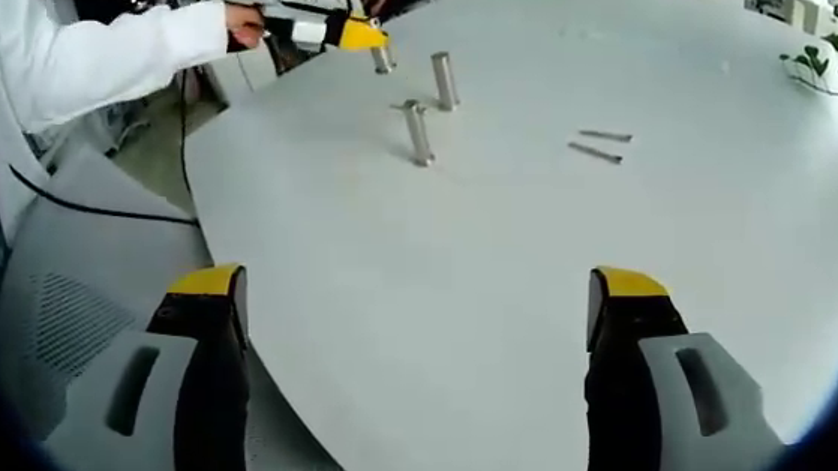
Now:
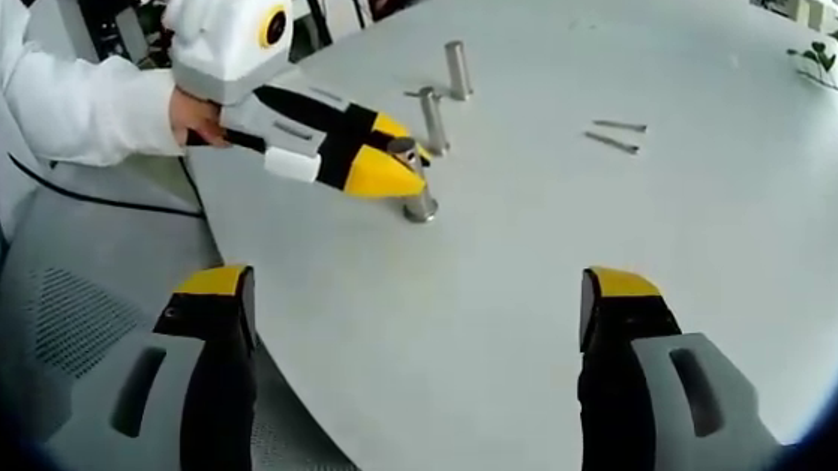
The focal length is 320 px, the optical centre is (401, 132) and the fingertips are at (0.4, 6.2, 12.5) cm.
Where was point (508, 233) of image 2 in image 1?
[495, 241]
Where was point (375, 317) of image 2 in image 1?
[365, 318]
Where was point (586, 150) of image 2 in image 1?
[572, 160]
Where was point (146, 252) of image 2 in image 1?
[140, 258]
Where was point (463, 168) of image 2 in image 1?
[451, 177]
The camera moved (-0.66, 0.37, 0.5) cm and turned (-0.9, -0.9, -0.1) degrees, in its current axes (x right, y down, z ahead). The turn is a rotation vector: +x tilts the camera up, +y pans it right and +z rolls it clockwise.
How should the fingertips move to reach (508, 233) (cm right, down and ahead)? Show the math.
Same point in image 1: (495, 241)
Lens distortion: too large to triangulate
Estimated depth ≈ 19.8 cm
Right of the camera ≈ 7.2 cm
Down from the camera ≈ 6.8 cm
From the fingertips = (right, down, depth) - fingertips = (7.2, 6.8, 19.8) - (0.4, 6.2, 12.5) = (6.8, 0.6, 7.3) cm
Between the fingers? no
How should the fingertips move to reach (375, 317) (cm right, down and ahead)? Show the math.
Same point in image 1: (365, 318)
Lens distortion: too large to triangulate
Estimated depth ≈ 17.2 cm
Right of the camera ≈ -1.6 cm
Down from the camera ≈ 11.3 cm
From the fingertips = (right, down, depth) - fingertips = (-1.6, 11.3, 17.2) - (0.4, 6.2, 12.5) = (-2.0, 5.1, 4.7) cm
Between the fingers? no
